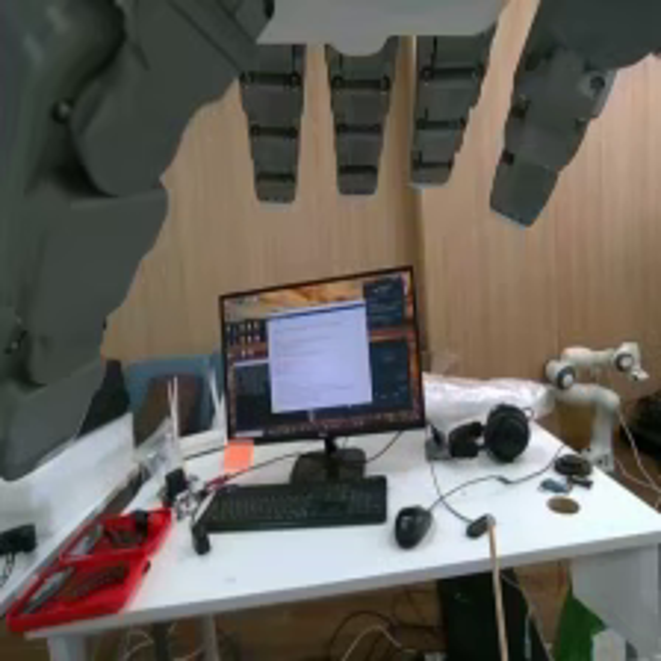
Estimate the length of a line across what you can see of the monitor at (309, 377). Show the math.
True size ≈ 52.2 cm
Opposite edges: (224, 384), (421, 369)
Size in the image = √((421 - 224)² + (384 - 369)²) = 198 px
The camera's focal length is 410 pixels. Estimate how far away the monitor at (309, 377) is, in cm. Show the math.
Distance from the camera = focal length × true size / size in the image = 410 × 52.2 / 198 = 108.1 cm
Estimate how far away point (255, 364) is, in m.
1.084
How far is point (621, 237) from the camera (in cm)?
254.2
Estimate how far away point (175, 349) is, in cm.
261.9
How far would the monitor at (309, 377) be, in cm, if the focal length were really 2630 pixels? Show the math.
Distance from the camera = focal length × true size / size in the image = 2630 × 52.2 / 198 = 693.4 cm
